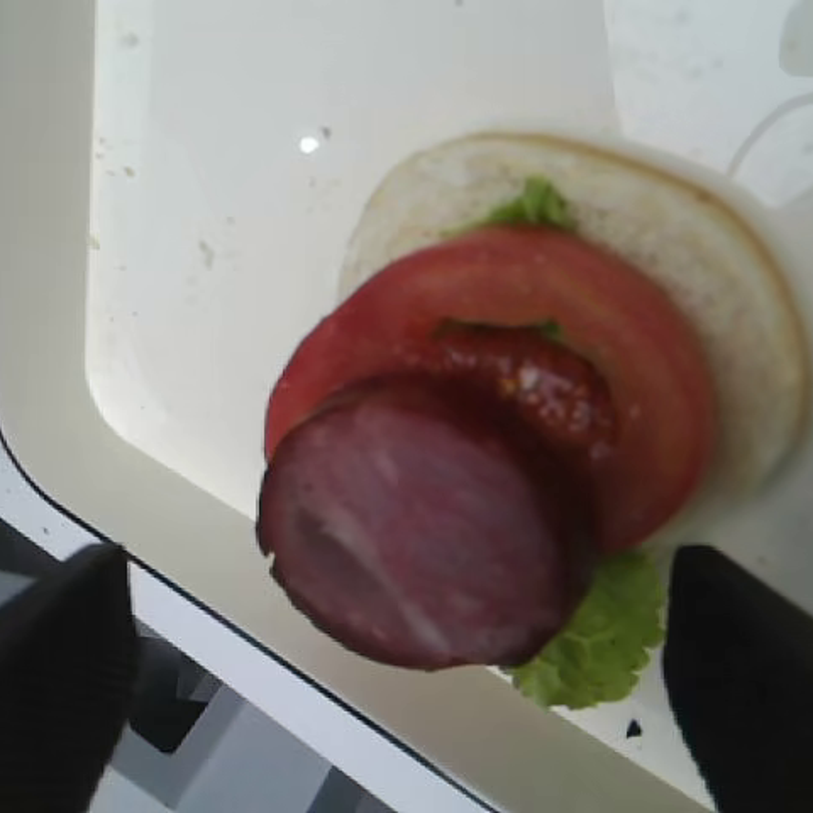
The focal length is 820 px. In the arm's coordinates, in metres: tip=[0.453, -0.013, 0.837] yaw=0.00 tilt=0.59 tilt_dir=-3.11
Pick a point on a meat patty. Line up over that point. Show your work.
Meat patty: pixel (415, 539)
Going straight down, the gripper lands at: (457, 554)
Gap right in the picture: about -0.008 m
Gap up in the picture: about 0.000 m
Picture right, in the arm's axes = (cos(yaw), sin(yaw)) = (cos(0.00), sin(0.00)) = (1.000, 0.000)
Picture up, in the arm's axes = (-sin(yaw), cos(yaw)) = (0.000, 1.000)
Move = gap right * picture right + gap up * picture up = -0.008 * (1.000, 0.000) + 0.000 * (0.000, 1.000) = (-0.008, 0.000) m
Goal = tip + move = (0.453, -0.013) + (-0.008, 0.000) = (0.445, -0.013) m
Distance to move = sqrt((-0.008)^2 + 0.000^2) = 0.008 m
Lined up already (within 0.02 m)? 0.008 < 0.02, so yes
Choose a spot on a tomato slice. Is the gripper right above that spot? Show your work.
Tomato slice: pixel (629, 365)
Going straight down, the gripper lands at: (457, 554)
Gap right in the picture: about 0.019 m
Gap up in the picture: about 0.032 m
Picture right, in the arm's axes = (cos(yaw), sin(yaw)) = (cos(0.00), sin(0.00)) = (1.000, 0.000)
Picture up, in the arm's axes = (-sin(yaw), cos(yaw)) = (0.000, 1.000)
Move = gap right * picture right + gap up * picture up = 0.019 * (1.000, 0.000) + 0.032 * (0.000, 1.000) = (0.019, 0.032) m
Goal = tip + move = (0.453, -0.013) + (0.019, 0.032) = (0.472, 0.019) m
Distance to move = sqrt(0.019^2 + 0.032^2) = 0.037 m
Lined up (within 0.02 m)? 0.037 >= 0.02, so no
